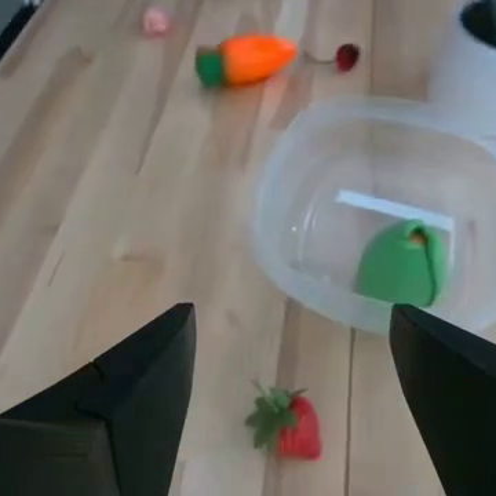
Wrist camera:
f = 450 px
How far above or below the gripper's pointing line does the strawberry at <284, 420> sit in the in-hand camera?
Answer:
10.8cm down in the tool frame.
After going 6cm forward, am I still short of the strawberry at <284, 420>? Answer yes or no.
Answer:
yes
